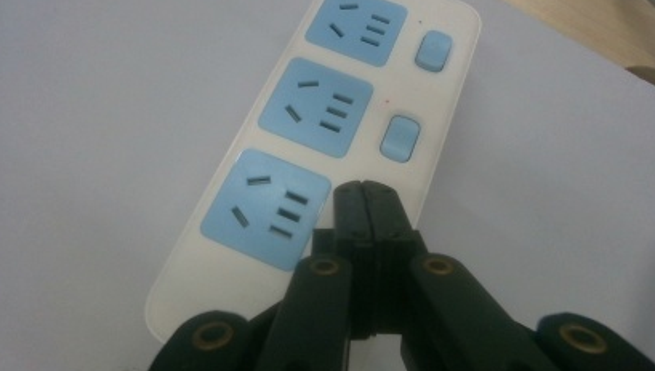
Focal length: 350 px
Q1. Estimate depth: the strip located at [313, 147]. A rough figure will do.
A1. 124 mm

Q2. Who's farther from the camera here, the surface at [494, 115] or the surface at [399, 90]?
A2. The surface at [494, 115]

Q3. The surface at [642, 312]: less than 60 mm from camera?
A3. No

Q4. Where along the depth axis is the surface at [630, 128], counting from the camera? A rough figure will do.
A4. 168 mm

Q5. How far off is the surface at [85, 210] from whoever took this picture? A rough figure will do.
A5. 143 mm

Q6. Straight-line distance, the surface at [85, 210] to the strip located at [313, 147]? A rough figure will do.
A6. 99 mm

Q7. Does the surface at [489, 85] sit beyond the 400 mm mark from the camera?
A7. No

